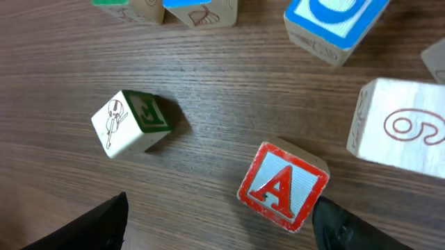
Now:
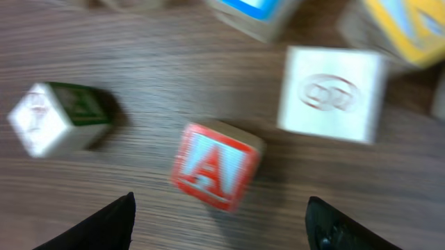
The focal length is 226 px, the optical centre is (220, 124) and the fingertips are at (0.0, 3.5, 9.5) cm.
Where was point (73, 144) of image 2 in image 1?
[139, 148]
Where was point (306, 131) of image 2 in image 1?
[388, 163]
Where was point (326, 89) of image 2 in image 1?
[417, 124]
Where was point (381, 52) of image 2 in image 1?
out of view
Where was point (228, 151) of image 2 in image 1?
[300, 174]
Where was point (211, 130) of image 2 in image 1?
[284, 152]
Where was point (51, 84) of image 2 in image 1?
[127, 92]
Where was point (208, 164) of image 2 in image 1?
[278, 184]
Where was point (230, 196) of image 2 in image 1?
[296, 216]
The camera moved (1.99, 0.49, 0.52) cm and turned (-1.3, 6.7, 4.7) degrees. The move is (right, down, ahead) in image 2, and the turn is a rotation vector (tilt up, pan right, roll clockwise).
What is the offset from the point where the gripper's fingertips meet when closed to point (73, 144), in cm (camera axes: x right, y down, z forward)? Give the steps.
Match in image 1: (139, 148)
Lens distortion: small
Corrected for the turn = (139, 148) rotated by (1.3, -6.7, -4.7) degrees = (110, 152)
Disparity in x = 110 - 73 = 37 px
Pixels from centre = 110 - 220 = -110 px
Depth = (focal length * move right - pixels from centre * move ahead) / disparity = (226 * 1.99 - (-110) * 0.52) / 37 = (449.74 - (-57.2)) / 37 = 506.94 / 37 = 13.7 cm
Right of the camera = (x - centre x) * depth / focal length = (73 - 220) * 13.7 / 226 = -8.9 cm
Down from the camera = (y - centre y) * depth / focal length = (144 - 124) * 13.7 / 226 = 1.2 cm
Offset = (right, down, depth) - fingertips = (-8.9, 1.2, 13.7) - (0.0, 3.5, 9.5) = (-8.9, -2.3, 4.2) cm
Between the fingers? no
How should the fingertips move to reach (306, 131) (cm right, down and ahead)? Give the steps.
Match in image 1: (388, 163)
Lens distortion: small
Corrected for the turn = (388, 163) rotated by (1.3, -6.7, -4.7) degrees = (352, 143)
Disparity in x = 352 - 306 = 46 px
Pixels from centre = 352 - 220 = 132 px
Depth = (focal length * move right - pixels from centre * move ahead) / disparity = (226 * 1.99 - 132 * 0.52) / 46 = (449.74 - 68.64) / 46 = 381.1 / 46 = 8.3 cm
Right of the camera = (x - centre x) * depth / focal length = (306 - 220) * 8.3 / 226 = 3.2 cm
Down from the camera = (y - centre y) * depth / focal length = (131 - 124) * 8.3 / 226 = 0.3 cm
Offset = (right, down, depth) - fingertips = (3.2, 0.3, 8.3) - (0.0, 3.5, 9.5) = (3.2, -3.2, -1.2) cm
Between the fingers? no
